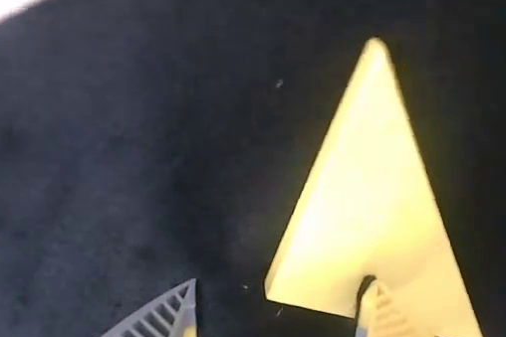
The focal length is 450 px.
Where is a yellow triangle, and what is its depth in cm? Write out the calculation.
Position in the image: (367, 218)
Edges: (282, 239), (430, 190)
Size in the image = √((430 − 282)² + (239 − 190)²) = 156 px
True size ≈ 3.9 cm
Distance = focal length × true size / size in the image = 450 × 3.9 / 156 = 11.2 cm
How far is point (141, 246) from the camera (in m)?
0.124
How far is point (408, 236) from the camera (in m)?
0.121
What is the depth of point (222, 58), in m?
0.098
